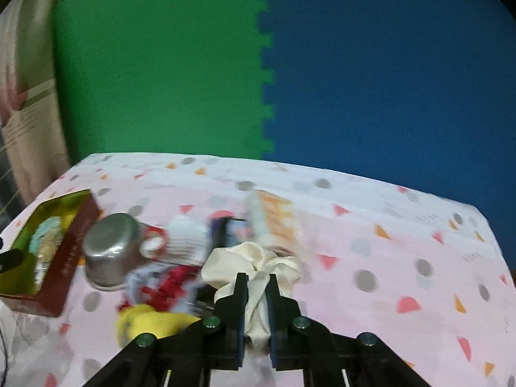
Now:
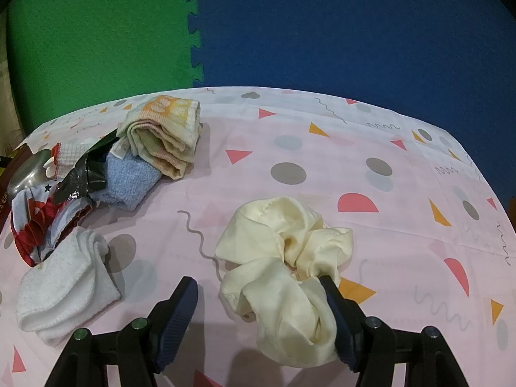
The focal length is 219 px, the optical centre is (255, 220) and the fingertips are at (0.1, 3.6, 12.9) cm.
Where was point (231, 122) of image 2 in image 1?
[315, 220]
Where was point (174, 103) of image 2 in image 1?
[278, 209]
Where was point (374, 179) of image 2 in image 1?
[419, 280]
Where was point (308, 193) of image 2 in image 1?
[379, 299]
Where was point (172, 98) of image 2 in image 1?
[272, 196]
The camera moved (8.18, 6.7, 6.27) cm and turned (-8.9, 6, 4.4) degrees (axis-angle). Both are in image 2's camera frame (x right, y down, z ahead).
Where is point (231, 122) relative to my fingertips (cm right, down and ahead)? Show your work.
Same point in image 1: (315, 220)
Lens distortion: too large to triangulate
Estimated depth ≈ 25.1 cm
Right of the camera ≈ -2.9 cm
Down from the camera ≈ -12.1 cm
Offset = (right, down, depth) − fingertips = (-2.9, -12.1, 25.1) − (0.1, 3.6, 12.9) = (-3.0, -15.7, 12.2) cm
Is that point where the fingertips would close? no
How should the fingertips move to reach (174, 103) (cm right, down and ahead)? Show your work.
Same point in image 1: (278, 209)
Lens distortion: too large to triangulate
Estimated depth ≈ 18.8 cm
Right of the camera ≈ -8.2 cm
Down from the camera ≈ -11.9 cm
Offset = (right, down, depth) − fingertips = (-8.2, -11.9, 18.8) − (0.1, 3.6, 12.9) = (-8.3, -15.5, 5.9) cm
Is that point where the fingertips would close? no
